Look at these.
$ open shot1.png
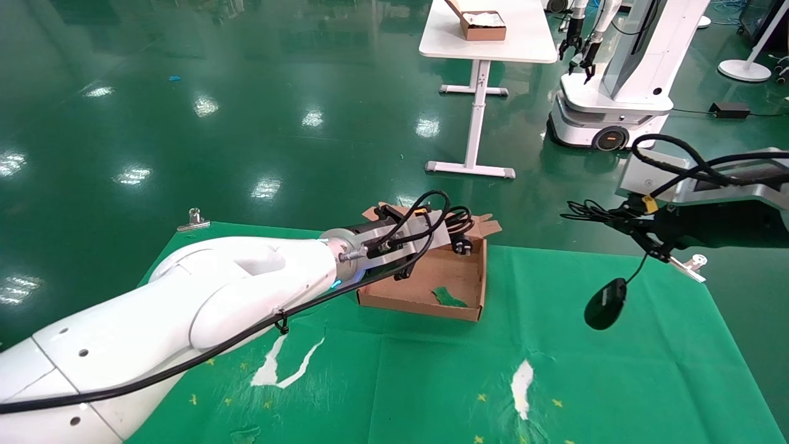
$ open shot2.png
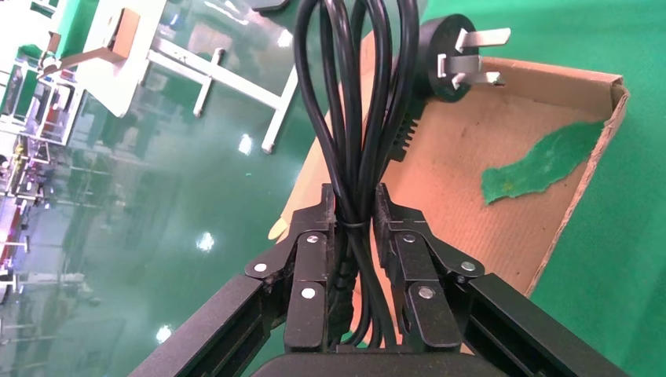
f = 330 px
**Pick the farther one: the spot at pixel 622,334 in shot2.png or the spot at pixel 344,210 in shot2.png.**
spot at pixel 622,334 in shot2.png

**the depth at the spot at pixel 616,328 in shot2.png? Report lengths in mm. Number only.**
228

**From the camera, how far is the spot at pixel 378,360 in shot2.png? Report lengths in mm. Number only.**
69

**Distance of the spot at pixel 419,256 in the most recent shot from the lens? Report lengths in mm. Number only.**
107

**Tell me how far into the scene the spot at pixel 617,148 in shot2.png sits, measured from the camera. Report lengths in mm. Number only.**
242

